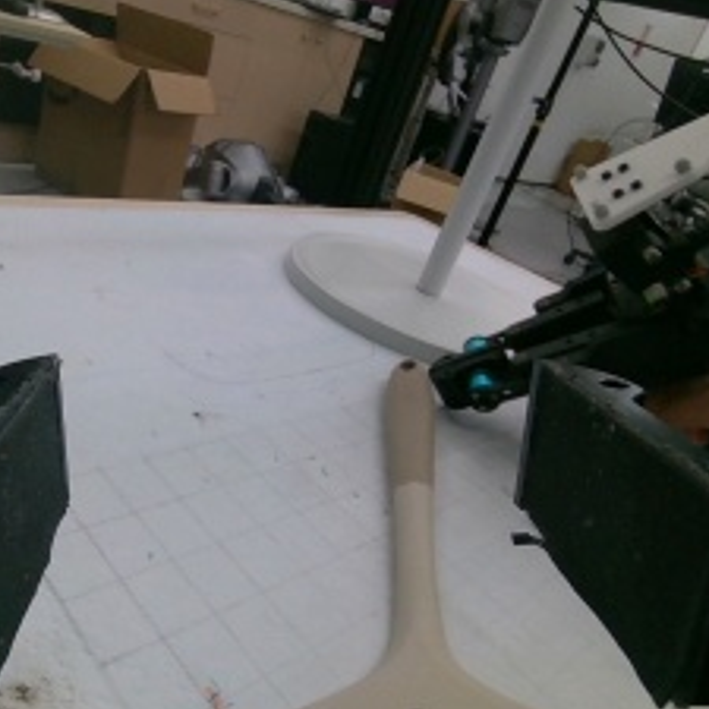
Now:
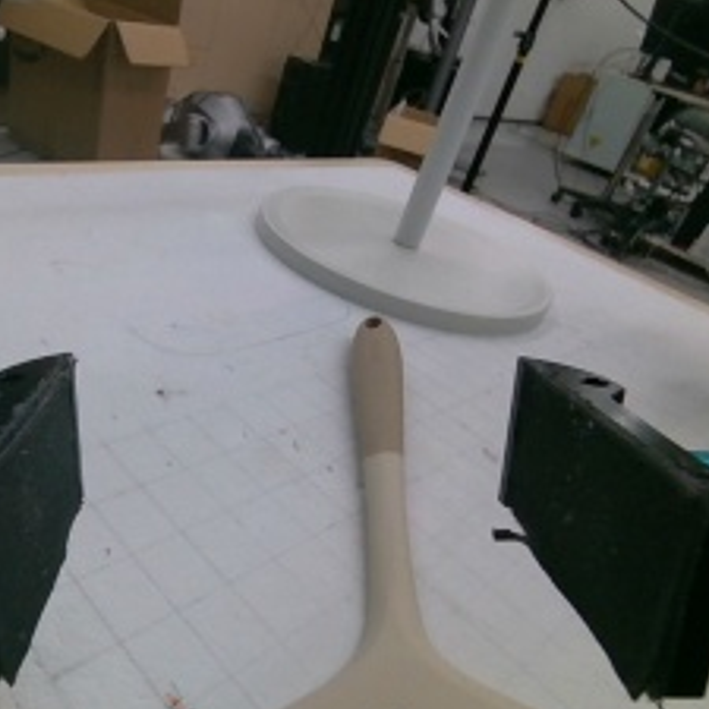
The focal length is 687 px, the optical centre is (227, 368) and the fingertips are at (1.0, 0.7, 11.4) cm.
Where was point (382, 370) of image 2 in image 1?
[414, 409]
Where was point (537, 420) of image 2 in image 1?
[555, 423]
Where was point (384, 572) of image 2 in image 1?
[409, 590]
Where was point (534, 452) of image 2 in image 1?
[551, 455]
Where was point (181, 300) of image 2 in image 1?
[214, 332]
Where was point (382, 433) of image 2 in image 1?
[412, 466]
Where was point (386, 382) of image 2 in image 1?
[417, 421]
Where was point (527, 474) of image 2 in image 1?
[545, 477]
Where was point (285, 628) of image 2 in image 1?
[315, 636]
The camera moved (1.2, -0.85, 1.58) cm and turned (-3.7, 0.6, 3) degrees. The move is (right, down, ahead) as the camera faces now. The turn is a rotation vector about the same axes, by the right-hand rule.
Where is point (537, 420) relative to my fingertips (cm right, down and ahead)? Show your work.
Same point in image 1: (555, 423)
Lens distortion: small
With the camera's turn undone = (555, 423) rotated by (3.7, -0.6, -3) degrees = (547, 361)
Disparity in y = 361 - 420 = -59 px
Pixels from centre = 361 - 368 = -7 px
Depth = (focal length * move down - pixels from centre * move ahead) / disparity = (687 * (-0.85) - (-7) * 1.58) / (-59) = (-583.95 - (-11.06)) / (-59) = -572.89 / (-59) = 9.7 cm
Right of the camera = (x - centre x) * depth / focal length = (537 - 227) * 9.7 / 687 = 4.4 cm
Down from the camera = (y - centre y) * depth / focal length = (420 - 368) * 9.7 / 687 = 0.7 cm
From the fingertips = (right, down, depth) - fingertips = (4.4, 0.7, 9.7) - (1.0, 0.7, 11.4) = (3.4, 0.0, -1.7) cm
Would the fingertips close on that exact spot? maybe
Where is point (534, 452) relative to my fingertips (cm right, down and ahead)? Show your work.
Same point in image 1: (551, 455)
Lens distortion: small
With the camera's turn undone = (551, 455) rotated by (3.7, -0.6, -3) degrees = (543, 393)
Disparity in y = 393 - 452 = -59 px
Pixels from centre = 393 - 368 = 25 px
Depth = (focal length * move down - pixels from centre * move ahead) / disparity = (687 * (-0.85) - 25 * 1.58) / (-59) = (-583.95 - 39.5) / (-59) = -623.45 / (-59) = 10.6 cm
Right of the camera = (x - centre x) * depth / focal length = (534 - 227) * 10.6 / 687 = 4.7 cm
Down from the camera = (y - centre y) * depth / focal length = (452 - 368) * 10.6 / 687 = 1.3 cm
From the fingertips = (right, down, depth) - fingertips = (4.7, 1.3, 10.6) - (1.0, 0.7, 11.4) = (3.7, 0.6, -0.8) cm
Would the fingertips close on that exact spot? maybe
